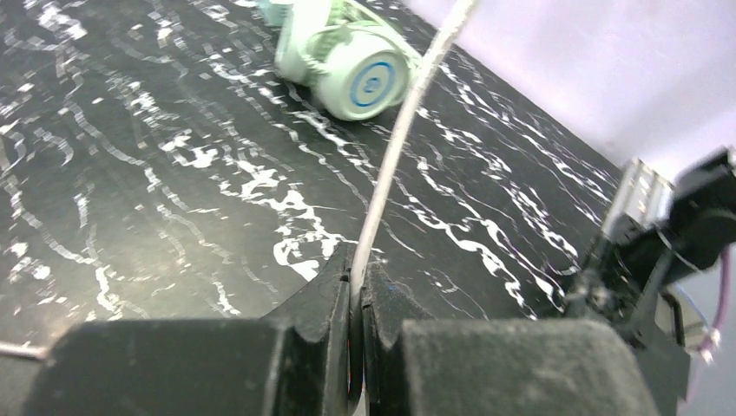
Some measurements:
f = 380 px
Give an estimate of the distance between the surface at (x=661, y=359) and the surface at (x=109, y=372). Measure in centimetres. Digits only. 47.9
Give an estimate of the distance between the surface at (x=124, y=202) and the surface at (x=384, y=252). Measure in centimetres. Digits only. 20.4
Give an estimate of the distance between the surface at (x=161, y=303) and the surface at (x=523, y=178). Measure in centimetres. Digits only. 42.3
